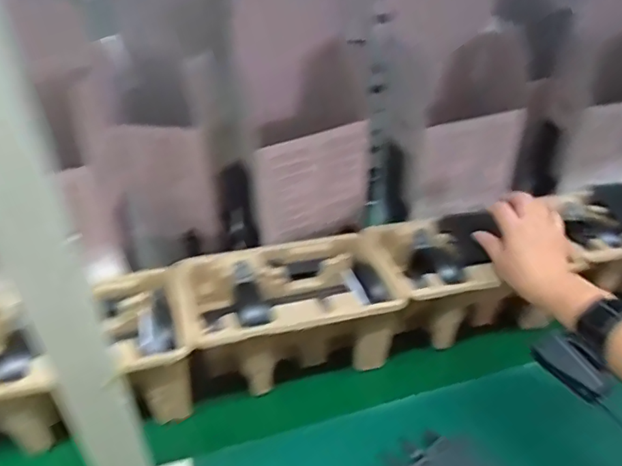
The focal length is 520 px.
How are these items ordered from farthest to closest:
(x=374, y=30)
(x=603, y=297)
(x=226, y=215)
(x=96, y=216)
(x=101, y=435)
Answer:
1. (x=374, y=30)
2. (x=226, y=215)
3. (x=96, y=216)
4. (x=603, y=297)
5. (x=101, y=435)

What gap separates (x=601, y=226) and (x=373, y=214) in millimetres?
311

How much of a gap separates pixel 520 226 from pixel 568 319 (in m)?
0.119

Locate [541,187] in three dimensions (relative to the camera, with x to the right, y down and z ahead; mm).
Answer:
(348, -68, 790)

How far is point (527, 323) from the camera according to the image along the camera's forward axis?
0.673 meters

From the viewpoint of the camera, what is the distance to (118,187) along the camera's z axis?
63.6 cm

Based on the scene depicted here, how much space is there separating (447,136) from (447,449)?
0.359 metres

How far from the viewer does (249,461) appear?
1.745ft

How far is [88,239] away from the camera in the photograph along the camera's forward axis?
548mm

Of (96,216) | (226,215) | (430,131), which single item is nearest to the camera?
(96,216)

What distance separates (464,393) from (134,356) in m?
0.341

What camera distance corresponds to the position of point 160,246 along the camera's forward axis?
762 mm

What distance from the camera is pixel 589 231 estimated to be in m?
0.666

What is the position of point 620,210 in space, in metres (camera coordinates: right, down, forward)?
(0.442, -0.030, 0.741)

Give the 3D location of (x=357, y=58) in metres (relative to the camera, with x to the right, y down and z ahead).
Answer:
(0.081, -0.297, 0.927)

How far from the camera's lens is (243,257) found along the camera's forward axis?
0.620 meters

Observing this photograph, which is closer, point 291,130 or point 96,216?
point 96,216

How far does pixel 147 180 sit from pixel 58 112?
0.563 feet

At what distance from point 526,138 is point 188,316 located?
57.0cm

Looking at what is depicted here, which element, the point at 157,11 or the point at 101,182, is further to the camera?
the point at 157,11

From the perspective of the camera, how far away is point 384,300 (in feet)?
1.795

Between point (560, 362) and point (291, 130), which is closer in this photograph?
point (560, 362)

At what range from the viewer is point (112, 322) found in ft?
1.828
